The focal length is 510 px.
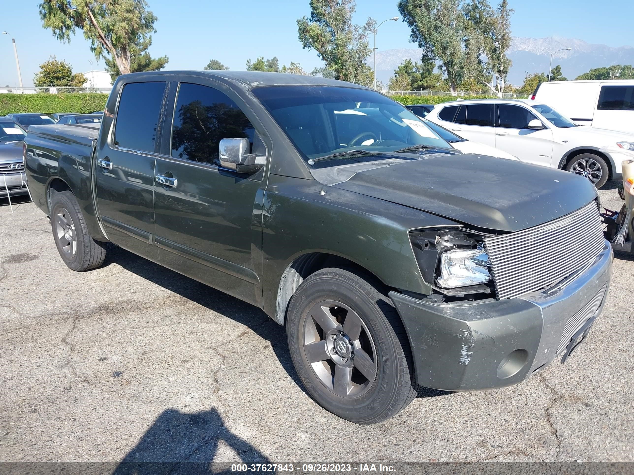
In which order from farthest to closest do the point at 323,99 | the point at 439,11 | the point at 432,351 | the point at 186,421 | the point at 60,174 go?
1. the point at 439,11
2. the point at 60,174
3. the point at 323,99
4. the point at 186,421
5. the point at 432,351

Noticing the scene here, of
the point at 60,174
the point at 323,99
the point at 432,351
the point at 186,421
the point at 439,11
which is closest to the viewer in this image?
the point at 432,351

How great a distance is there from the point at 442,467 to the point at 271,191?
1752 millimetres

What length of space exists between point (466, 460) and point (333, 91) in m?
2.66

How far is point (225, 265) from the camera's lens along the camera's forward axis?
341 cm

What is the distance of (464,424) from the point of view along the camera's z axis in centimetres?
282

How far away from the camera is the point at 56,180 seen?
5.36 meters

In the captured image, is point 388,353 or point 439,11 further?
point 439,11

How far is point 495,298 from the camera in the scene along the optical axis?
7.85 ft

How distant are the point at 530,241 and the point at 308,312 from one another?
124 cm

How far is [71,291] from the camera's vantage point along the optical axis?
493 cm

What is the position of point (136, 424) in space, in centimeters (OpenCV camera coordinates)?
(-101, 106, 286)

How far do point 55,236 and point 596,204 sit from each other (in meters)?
5.20

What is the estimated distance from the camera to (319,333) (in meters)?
2.97

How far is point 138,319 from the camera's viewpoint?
4277 mm

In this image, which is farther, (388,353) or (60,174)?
(60,174)

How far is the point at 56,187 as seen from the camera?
541 cm

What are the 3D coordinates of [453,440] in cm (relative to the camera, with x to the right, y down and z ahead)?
(73, 108, 269)

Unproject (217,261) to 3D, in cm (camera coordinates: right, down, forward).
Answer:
(-68, 16, 346)

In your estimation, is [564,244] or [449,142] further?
[449,142]

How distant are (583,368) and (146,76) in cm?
398

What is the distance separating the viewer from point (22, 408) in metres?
3.02

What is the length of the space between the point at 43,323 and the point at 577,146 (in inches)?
362
